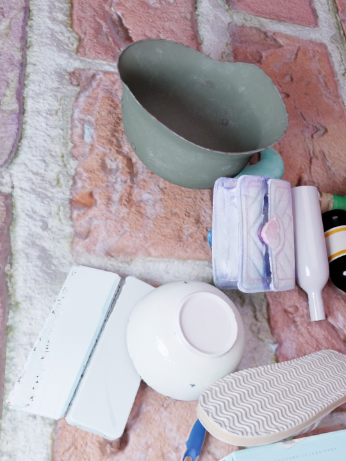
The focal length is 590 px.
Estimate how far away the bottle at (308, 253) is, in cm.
86.6
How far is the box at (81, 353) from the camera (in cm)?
70.8
